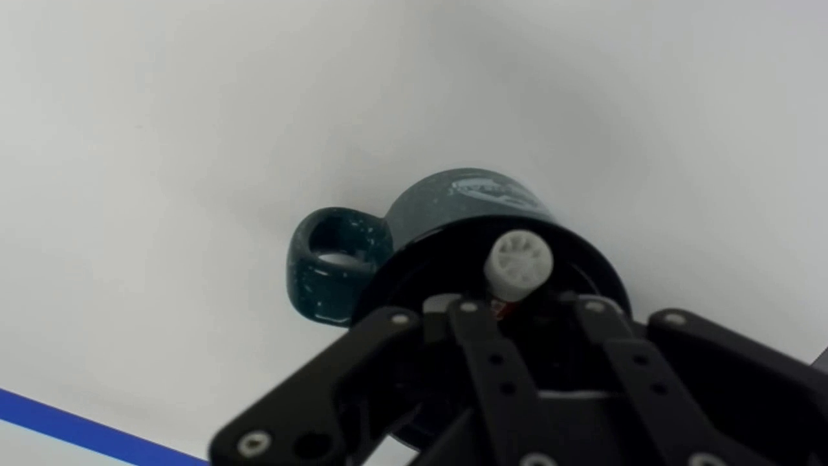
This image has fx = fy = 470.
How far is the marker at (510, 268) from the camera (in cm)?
14.6
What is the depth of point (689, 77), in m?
0.22
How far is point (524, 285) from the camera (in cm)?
14.5
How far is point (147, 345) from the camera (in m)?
0.27
